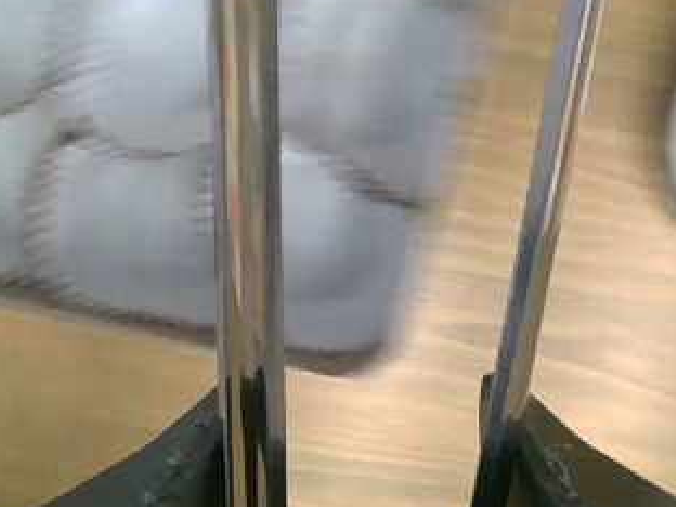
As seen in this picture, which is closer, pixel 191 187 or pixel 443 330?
pixel 191 187

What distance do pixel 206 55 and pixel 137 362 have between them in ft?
0.41

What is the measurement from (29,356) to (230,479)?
0.23 meters

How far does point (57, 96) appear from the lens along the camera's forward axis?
0.905ft

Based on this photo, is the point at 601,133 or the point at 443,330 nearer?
the point at 601,133

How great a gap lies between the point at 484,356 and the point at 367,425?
5.3 centimetres

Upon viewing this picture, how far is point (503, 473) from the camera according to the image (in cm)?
12.3

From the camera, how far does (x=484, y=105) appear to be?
298 millimetres

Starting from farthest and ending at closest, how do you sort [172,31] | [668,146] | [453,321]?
1. [453,321]
2. [668,146]
3. [172,31]

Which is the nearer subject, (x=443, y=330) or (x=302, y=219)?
(x=302, y=219)

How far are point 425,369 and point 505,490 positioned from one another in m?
0.20

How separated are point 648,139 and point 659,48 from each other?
0.03 metres

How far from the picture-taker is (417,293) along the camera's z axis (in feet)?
1.03

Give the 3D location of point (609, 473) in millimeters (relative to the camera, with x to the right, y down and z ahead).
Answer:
(32, 26, 97)

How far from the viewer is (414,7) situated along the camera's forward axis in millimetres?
278

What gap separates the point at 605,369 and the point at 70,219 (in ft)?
0.66

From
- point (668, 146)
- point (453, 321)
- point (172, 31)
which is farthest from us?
point (453, 321)

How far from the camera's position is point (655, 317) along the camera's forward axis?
312 mm

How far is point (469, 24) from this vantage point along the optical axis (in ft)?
0.94

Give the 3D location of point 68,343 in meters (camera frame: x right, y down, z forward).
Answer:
(-0.103, 0.035, 0.329)

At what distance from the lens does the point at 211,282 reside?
287 mm

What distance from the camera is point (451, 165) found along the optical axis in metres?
0.30

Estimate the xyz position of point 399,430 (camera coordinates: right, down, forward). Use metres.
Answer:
(0.024, 0.069, 0.329)
